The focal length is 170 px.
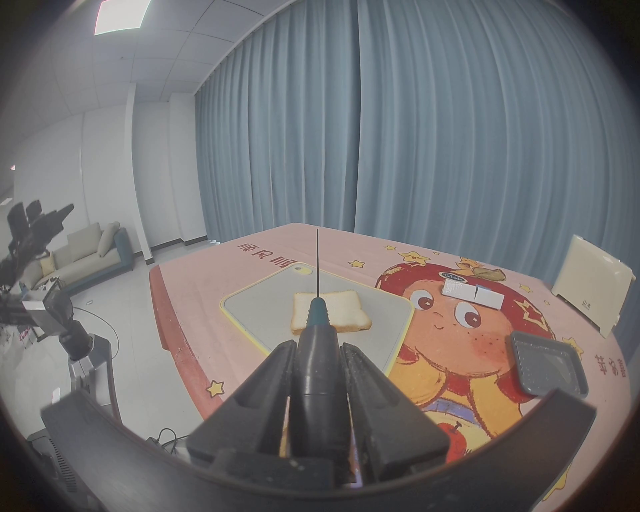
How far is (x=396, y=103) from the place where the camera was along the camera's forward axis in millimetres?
695

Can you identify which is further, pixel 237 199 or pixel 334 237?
pixel 237 199

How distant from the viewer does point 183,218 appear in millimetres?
2624

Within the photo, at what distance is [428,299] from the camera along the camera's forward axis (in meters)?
0.257

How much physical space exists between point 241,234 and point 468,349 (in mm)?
2320

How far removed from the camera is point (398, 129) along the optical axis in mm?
755

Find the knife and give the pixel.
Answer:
(317,267)

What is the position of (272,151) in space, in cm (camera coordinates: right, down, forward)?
(-42.1, -92.6, 136.3)

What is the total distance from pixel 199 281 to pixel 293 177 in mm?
1252

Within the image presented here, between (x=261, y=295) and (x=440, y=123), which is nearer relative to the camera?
(x=261, y=295)

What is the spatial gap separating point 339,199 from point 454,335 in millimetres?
1059

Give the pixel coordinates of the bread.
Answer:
[330, 312]

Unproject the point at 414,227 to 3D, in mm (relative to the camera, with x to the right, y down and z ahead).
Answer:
(551, -165, 925)

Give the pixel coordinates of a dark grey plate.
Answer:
(548, 365)

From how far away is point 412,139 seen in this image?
2.529 feet

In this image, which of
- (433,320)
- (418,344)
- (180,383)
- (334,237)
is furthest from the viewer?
(334,237)

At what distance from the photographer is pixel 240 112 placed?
1.446m

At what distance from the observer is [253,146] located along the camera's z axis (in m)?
1.486

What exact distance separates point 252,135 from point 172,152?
209.5 centimetres

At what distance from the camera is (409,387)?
0.131 meters
